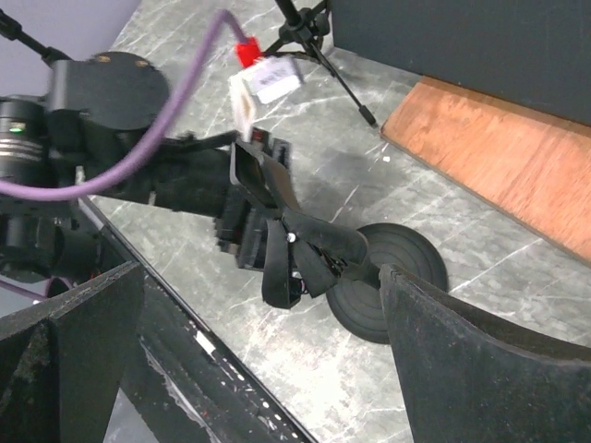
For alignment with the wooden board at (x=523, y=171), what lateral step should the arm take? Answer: right by 21.4 cm
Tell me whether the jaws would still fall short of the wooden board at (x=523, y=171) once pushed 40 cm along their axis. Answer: no
